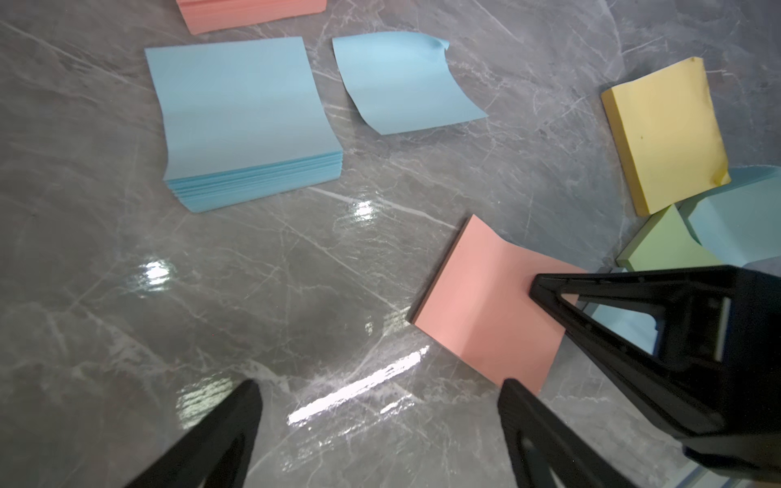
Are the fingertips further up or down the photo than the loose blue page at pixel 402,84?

down

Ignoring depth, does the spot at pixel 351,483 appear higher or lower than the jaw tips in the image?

lower

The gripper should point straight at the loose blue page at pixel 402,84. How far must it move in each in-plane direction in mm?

right: 13 mm, up: 92 mm

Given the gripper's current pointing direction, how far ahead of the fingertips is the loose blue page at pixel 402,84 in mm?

approx. 135 mm

